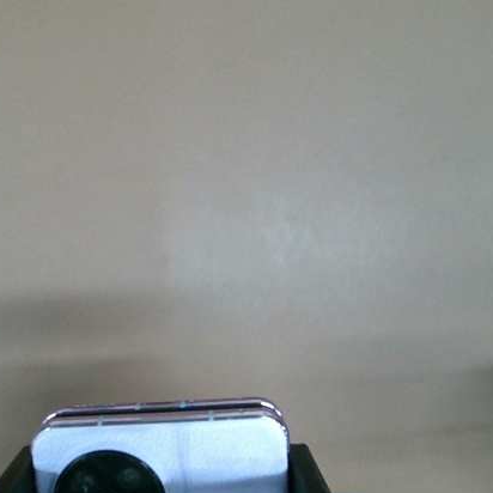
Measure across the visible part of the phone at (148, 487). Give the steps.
Physical size: about 7.3 cm
Endpoints: (38, 489), (288, 485)
Size in the image = sqrt((288 - 38)^2 + (489 - 485)^2) = 250 px
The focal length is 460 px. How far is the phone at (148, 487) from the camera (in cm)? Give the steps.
Depth = focal length * physical size / size in the image = 460 * 7.3 / 250 = 13.4 cm
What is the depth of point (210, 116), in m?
0.333
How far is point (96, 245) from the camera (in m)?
0.332
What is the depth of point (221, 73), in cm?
33.2
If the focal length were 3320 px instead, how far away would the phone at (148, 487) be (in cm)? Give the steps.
Depth = focal length * physical size / size in the image = 3320 * 7.3 / 250 = 96.9 cm
